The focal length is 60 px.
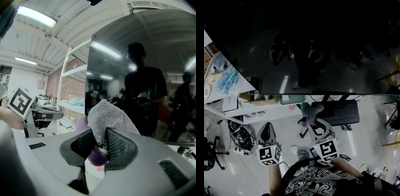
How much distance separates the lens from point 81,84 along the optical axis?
60.99 inches

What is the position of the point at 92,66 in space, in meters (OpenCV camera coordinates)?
(-0.038, -0.209, 0.358)

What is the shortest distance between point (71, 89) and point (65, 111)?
804 mm

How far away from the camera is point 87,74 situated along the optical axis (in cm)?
39.1

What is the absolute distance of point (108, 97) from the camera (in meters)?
0.286

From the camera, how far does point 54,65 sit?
9.958 feet

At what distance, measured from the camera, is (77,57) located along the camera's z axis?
0.974 m

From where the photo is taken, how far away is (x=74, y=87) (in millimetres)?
1705

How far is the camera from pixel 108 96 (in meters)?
0.285

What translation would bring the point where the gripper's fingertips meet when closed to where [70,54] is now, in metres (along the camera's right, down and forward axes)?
(-0.496, -0.843, 0.734)

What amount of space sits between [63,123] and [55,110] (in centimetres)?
78.1

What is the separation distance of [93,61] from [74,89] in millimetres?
1510

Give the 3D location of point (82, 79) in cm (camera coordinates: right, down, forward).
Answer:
(-29.1, -33.9, 101.0)

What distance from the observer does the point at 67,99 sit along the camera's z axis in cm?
183.9

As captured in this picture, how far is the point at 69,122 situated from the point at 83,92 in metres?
0.837

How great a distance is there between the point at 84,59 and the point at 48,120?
4.071ft

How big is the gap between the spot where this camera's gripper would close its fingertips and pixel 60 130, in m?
1.072

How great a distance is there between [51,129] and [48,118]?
7.196 feet

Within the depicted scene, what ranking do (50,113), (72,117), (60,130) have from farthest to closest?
(72,117) > (60,130) > (50,113)

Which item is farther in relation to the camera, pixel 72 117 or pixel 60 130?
pixel 72 117

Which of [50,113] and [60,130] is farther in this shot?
[60,130]

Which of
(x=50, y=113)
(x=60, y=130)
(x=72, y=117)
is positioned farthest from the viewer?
(x=72, y=117)

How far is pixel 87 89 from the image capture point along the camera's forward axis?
15.57 inches

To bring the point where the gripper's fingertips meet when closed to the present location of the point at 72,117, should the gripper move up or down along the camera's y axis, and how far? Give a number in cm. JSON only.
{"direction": "down", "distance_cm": 55.1}

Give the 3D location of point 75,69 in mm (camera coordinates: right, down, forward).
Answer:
(-273, -345, 636)
